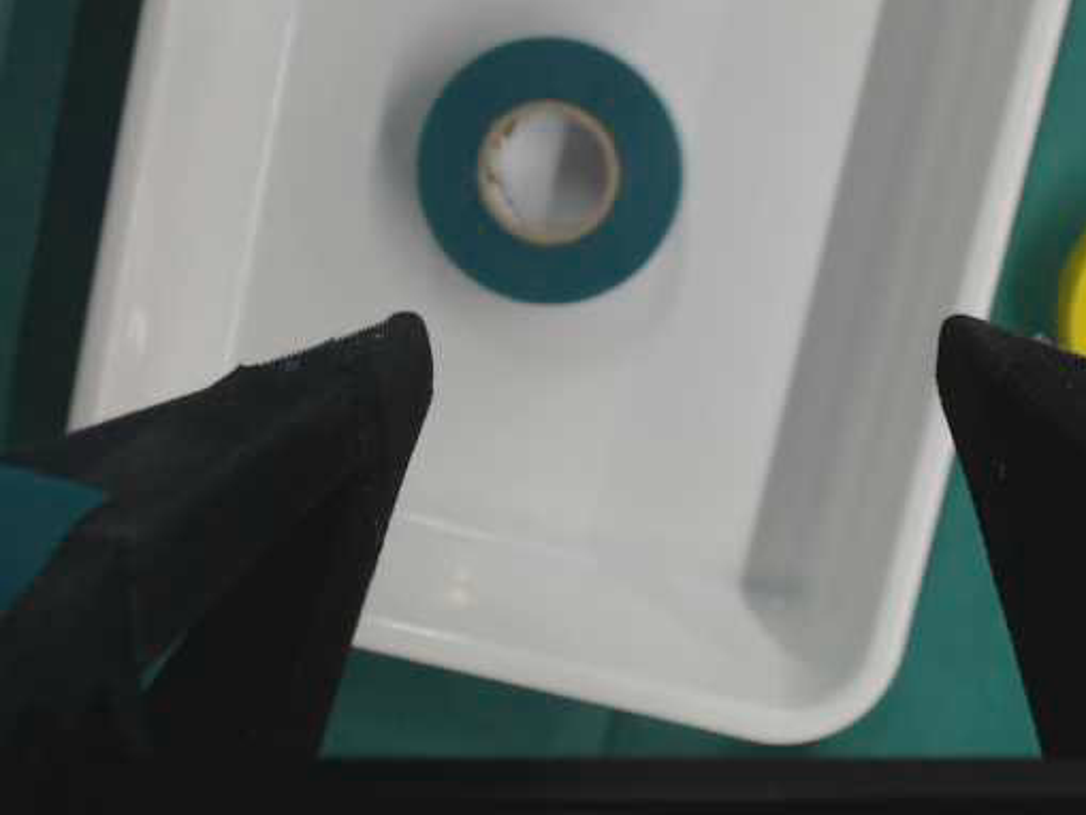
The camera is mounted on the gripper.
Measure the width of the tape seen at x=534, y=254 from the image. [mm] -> Roughly 69 mm.
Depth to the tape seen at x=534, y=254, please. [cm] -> 35.9 cm.
